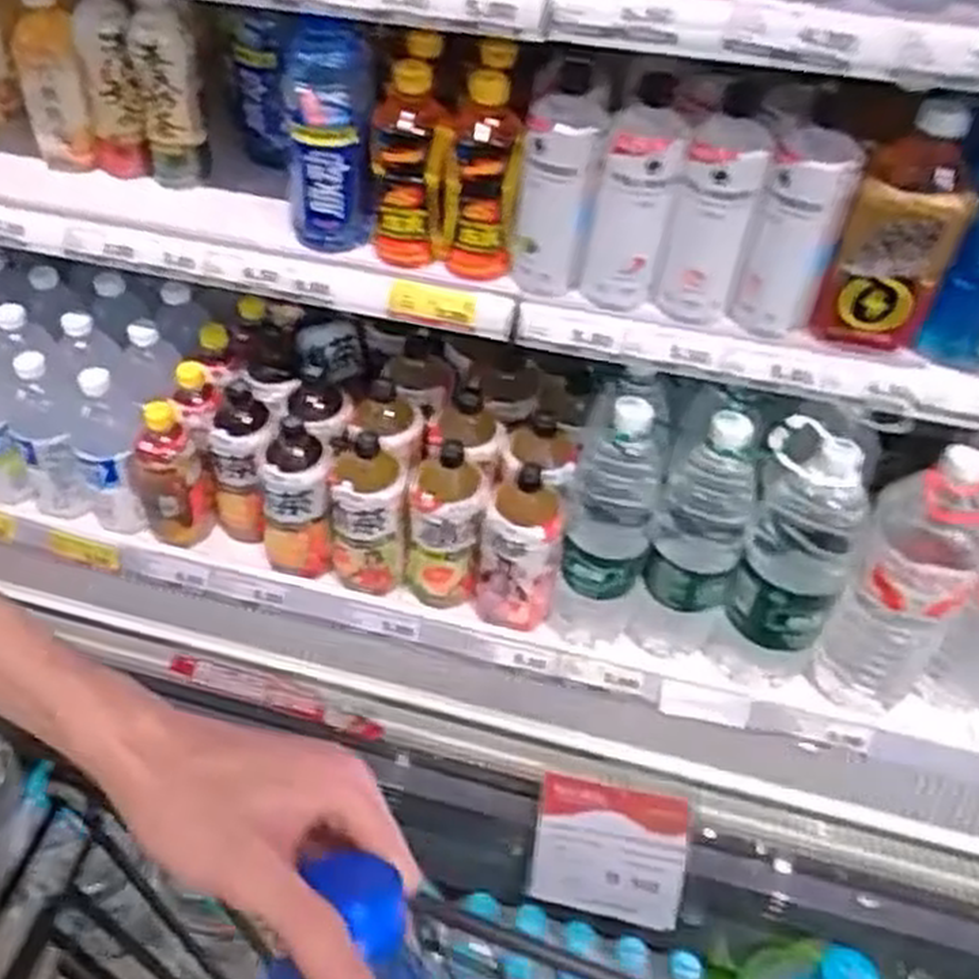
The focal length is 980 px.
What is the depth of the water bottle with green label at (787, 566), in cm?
97.7
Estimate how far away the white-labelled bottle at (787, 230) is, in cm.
85.1
